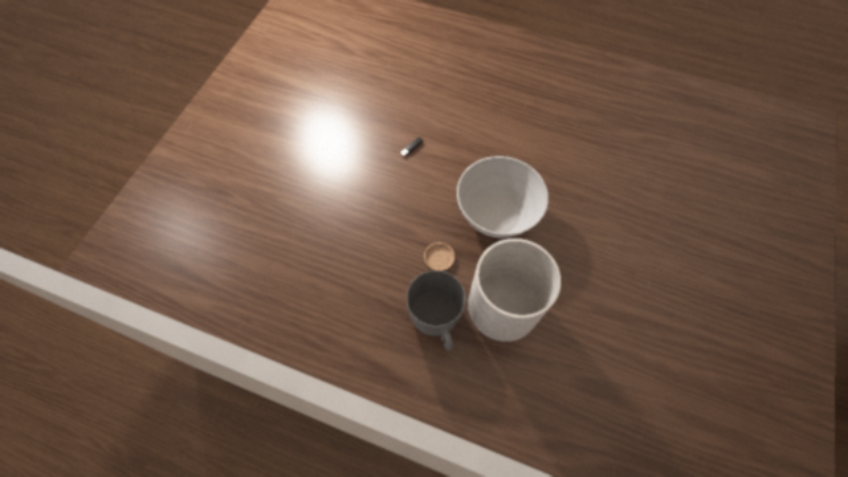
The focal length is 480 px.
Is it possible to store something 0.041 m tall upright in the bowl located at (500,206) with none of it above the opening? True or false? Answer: True
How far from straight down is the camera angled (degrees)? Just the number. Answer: 26
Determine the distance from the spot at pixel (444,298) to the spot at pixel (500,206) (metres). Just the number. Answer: 0.217
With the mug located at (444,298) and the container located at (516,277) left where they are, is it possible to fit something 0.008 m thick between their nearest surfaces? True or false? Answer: True
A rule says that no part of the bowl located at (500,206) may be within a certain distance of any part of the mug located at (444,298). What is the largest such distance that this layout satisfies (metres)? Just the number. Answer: 0.101
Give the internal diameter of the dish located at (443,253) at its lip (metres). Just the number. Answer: 0.051
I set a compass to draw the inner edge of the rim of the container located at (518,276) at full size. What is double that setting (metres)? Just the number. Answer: 0.117
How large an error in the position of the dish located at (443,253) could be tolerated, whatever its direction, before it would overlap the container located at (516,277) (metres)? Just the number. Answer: 0.053
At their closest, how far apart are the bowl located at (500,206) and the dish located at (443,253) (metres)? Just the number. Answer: 0.055
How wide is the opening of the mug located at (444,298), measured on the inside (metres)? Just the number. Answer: 0.091
